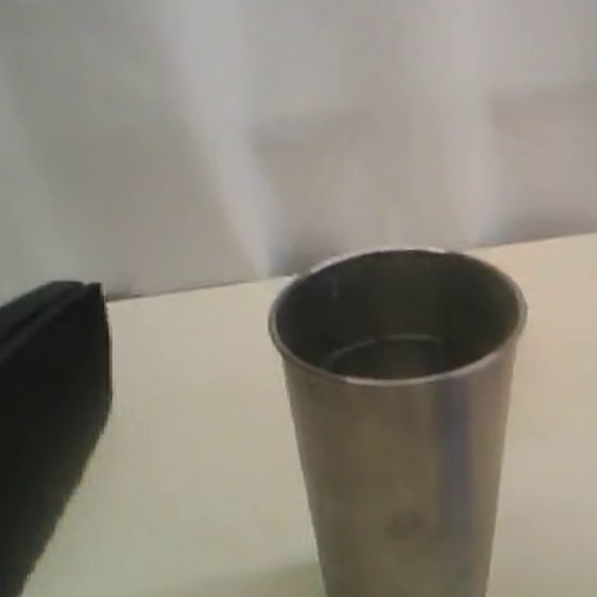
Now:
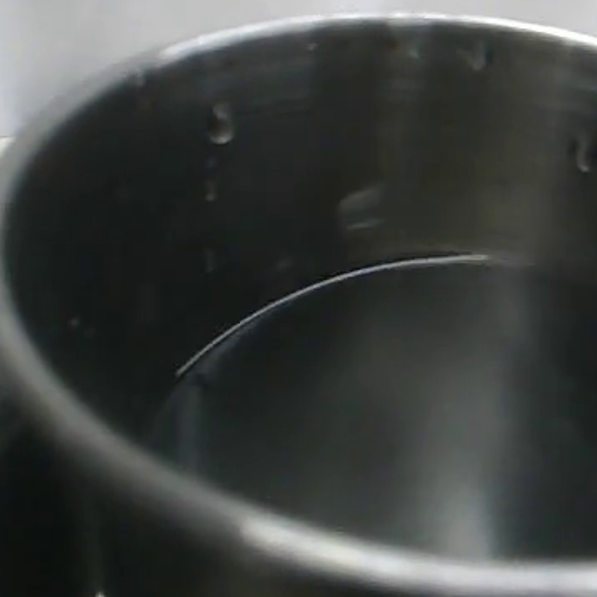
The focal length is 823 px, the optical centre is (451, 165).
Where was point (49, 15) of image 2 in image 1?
[293, 203]
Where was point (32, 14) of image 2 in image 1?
[284, 202]
